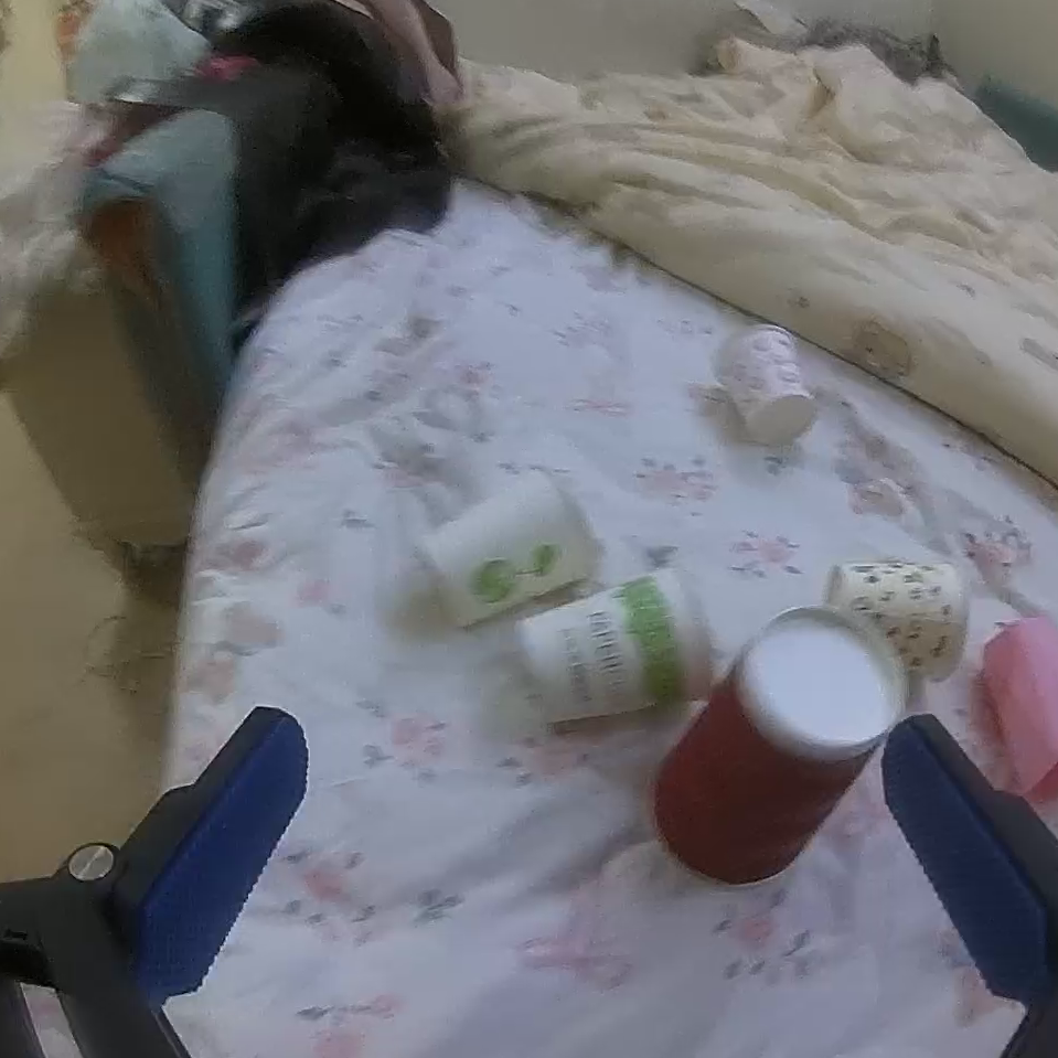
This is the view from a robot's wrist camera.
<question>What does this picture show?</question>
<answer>An open gripper is above a bed with a floral sheet, where several cups are scattered near a rumpled cream quilt and a pile of clothes.</answer>
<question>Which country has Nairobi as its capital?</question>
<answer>Kenya</answer>
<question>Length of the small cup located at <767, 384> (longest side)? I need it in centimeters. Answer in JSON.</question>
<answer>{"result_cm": 9.3}</answer>
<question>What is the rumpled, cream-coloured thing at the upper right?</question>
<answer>It is a quilt.</answer>
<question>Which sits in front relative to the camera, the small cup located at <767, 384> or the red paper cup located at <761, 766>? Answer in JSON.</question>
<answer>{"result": "red paper cup"}</answer>
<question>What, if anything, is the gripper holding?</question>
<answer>The gripper isn't holding anything; its jaws are open.</answer>
